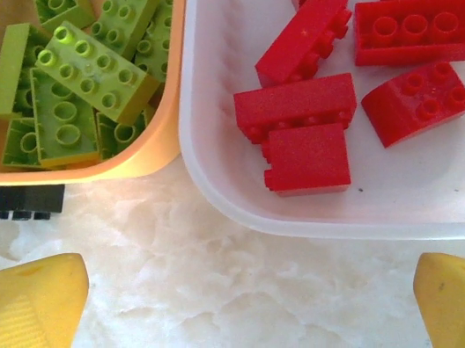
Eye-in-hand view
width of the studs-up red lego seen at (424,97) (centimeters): 3
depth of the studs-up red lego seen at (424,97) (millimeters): 184
